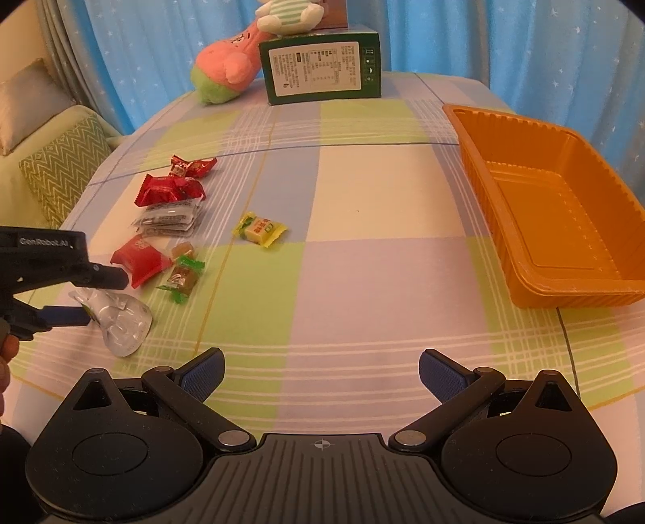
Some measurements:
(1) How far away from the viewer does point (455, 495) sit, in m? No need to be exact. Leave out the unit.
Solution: 0.04
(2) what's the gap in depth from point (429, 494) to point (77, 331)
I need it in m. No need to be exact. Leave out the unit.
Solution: 0.19
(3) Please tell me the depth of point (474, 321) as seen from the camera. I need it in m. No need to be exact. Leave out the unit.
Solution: 0.21
